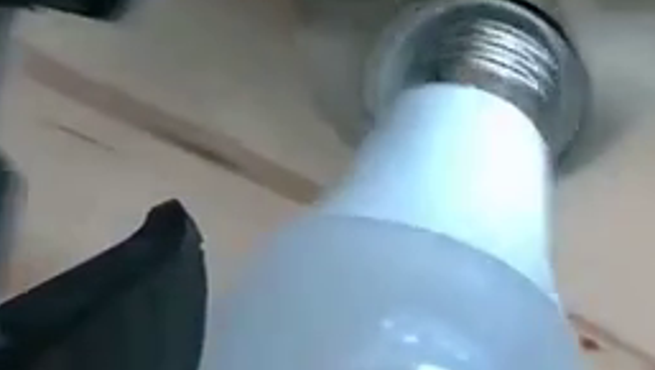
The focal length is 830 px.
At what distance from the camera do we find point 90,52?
0.822ft

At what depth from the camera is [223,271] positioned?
274 mm

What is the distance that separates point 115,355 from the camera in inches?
3.30

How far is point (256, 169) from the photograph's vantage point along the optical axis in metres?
0.256

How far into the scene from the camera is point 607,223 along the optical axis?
242 mm

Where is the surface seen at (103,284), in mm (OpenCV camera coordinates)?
(-22, 10, 87)

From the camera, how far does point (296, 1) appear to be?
232 millimetres

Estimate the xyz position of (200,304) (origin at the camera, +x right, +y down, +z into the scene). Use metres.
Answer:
(-0.015, 0.014, 0.105)

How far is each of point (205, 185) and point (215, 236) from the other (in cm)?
1.8

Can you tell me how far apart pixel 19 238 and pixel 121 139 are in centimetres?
5.4

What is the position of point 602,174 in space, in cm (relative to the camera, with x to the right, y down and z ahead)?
(8.0, -0.3, 23.5)

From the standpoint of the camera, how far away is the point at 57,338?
7.5 centimetres

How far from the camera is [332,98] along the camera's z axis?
23.9cm

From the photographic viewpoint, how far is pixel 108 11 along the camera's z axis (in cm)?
14.5
